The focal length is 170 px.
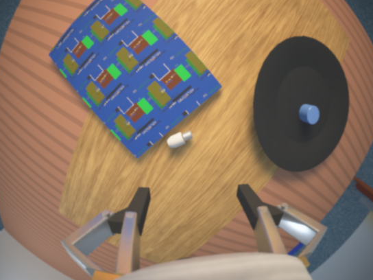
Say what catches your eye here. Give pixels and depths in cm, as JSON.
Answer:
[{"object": "plug", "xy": [179, 139], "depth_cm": 22.8}, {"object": "plate", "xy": [295, 87], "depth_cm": 22.2}, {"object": "cylinder", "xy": [309, 114], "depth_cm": 21.2}, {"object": "book", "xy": [131, 68], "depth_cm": 20.4}]

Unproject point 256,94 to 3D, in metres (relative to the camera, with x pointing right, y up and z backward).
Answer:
(0.095, 0.062, -0.210)

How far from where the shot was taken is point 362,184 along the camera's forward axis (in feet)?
4.209

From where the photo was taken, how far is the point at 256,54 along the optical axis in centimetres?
21.0

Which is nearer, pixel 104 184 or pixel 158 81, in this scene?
pixel 158 81

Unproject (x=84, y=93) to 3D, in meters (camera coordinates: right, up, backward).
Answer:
(-0.149, 0.069, -0.209)

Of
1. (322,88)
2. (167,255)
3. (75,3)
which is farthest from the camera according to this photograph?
(167,255)

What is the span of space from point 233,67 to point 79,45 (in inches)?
9.06

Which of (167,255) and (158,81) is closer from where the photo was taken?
(158,81)

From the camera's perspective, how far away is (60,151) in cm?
24.6

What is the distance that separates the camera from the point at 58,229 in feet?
1.024

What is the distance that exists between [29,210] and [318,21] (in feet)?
2.644

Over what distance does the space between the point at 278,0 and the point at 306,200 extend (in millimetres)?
401

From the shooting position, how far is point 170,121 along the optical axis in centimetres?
22.8

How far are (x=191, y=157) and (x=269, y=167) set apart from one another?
138 mm

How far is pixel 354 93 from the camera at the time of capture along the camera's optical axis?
22.8 centimetres

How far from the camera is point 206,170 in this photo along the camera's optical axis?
263 mm

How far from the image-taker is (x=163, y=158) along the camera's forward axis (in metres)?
0.255
